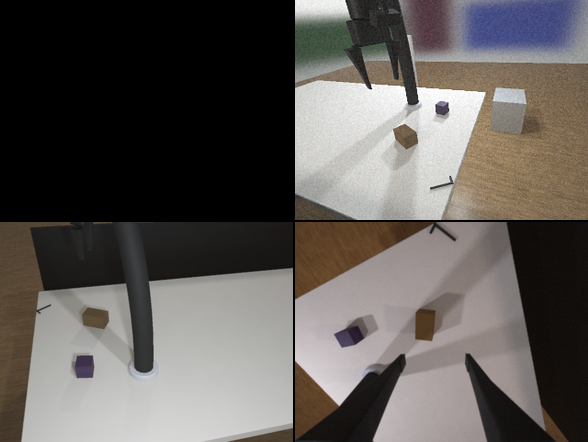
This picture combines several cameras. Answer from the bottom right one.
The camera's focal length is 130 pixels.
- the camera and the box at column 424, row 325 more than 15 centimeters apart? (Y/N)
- Y
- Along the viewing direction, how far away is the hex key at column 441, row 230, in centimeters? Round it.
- 31 centimeters
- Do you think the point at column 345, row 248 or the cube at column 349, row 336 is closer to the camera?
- the cube at column 349, row 336
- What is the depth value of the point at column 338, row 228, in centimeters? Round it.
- 91 centimeters
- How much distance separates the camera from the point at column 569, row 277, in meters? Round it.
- 0.45 meters
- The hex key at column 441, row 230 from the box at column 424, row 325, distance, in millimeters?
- 237 millimeters
